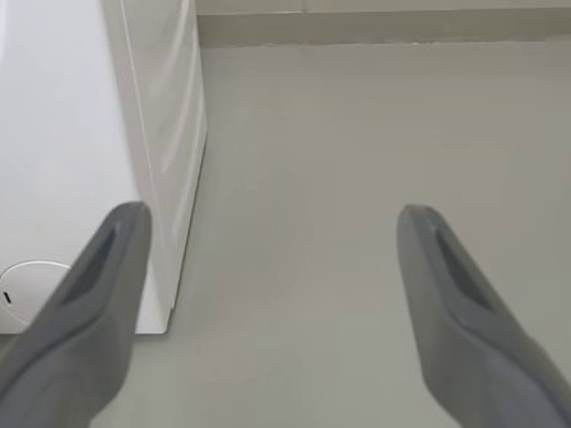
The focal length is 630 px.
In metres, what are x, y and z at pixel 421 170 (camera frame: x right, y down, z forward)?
(0.182, -0.059, 0.877)

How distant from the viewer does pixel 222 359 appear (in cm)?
65.5

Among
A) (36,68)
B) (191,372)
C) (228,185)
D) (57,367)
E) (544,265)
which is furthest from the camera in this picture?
(228,185)

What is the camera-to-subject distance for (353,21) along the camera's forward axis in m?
1.169

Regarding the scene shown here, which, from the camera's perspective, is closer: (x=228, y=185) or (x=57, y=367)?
(x=57, y=367)

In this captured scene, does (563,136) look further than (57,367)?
Yes

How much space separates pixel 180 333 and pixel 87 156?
25.0 centimetres

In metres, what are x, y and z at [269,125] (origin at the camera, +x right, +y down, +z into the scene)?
(-0.027, -0.134, 0.965)

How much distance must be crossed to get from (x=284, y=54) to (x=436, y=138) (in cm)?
34.5

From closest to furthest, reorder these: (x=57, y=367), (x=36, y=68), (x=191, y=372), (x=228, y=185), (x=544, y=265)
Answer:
(x=57, y=367) < (x=36, y=68) < (x=191, y=372) < (x=544, y=265) < (x=228, y=185)

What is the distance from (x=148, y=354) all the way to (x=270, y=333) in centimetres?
12.6

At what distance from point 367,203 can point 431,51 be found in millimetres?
440

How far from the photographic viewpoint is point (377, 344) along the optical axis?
0.663 metres

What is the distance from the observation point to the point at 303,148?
91.6 cm

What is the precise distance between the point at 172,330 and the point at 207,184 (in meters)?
0.242

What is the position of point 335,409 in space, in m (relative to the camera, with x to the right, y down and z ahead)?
(0.043, 0.176, 0.612)

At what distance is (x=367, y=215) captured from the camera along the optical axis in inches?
31.83

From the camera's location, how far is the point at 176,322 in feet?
2.269

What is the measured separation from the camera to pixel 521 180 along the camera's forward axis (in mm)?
856

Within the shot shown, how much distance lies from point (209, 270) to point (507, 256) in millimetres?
342

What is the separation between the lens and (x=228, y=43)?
1.178 metres

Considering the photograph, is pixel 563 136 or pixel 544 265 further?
pixel 563 136

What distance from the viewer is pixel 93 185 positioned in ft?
1.720
